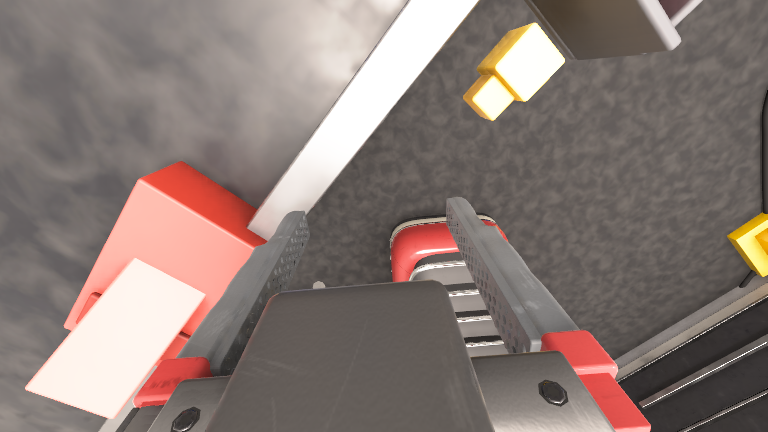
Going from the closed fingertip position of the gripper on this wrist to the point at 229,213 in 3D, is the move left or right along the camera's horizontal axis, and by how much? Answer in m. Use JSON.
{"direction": "left", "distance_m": 0.108}

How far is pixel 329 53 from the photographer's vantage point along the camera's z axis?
190 millimetres

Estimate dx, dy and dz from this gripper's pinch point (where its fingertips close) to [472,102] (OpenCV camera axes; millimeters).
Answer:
(57, -68, 2)

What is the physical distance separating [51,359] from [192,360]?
20.9 centimetres

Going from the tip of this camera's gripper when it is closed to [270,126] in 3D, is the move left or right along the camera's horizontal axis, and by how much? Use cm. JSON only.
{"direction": "left", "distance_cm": 7.8}

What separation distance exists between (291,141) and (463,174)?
100.7 cm

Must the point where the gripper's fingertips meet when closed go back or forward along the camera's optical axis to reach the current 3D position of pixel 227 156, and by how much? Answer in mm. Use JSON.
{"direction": "forward", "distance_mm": 48}

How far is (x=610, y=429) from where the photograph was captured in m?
0.05

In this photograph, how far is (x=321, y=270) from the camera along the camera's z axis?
4.331 feet

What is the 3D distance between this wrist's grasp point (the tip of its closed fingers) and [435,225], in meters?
0.96

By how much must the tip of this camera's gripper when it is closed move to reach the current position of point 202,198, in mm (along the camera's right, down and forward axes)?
(-123, -13, 33)

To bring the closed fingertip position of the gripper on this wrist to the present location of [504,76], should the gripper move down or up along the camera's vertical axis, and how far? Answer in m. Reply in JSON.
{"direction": "up", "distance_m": 0.077}

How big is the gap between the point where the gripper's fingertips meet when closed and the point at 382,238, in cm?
109.1

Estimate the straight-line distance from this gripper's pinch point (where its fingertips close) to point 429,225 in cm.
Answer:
95.8

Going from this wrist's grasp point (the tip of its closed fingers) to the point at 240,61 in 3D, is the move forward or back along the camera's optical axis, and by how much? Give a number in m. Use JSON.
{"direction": "forward", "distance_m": 0.022}

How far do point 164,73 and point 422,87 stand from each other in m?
0.92

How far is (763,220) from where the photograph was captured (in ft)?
4.04

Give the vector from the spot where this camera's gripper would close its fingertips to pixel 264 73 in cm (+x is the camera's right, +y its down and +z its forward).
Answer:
(-7.6, -9.7, 2.5)

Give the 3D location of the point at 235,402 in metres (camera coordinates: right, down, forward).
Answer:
(-0.017, 0.021, 0.033)

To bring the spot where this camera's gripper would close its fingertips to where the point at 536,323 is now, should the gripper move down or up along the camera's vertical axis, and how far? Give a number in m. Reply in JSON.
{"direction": "down", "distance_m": 0.029}
